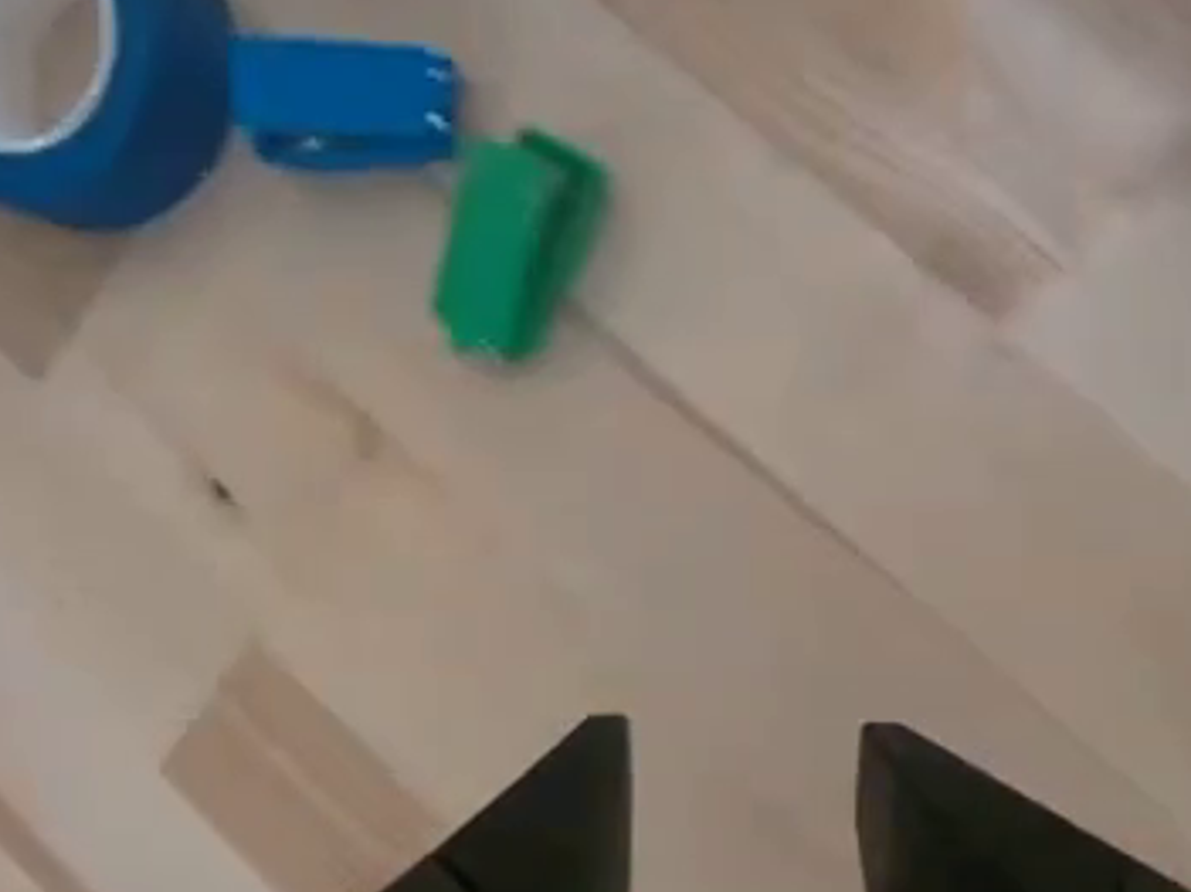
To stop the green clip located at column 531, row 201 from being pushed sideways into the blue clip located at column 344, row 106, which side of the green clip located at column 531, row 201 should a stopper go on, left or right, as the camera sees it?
Left
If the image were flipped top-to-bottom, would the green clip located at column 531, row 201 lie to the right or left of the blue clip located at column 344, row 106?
Right
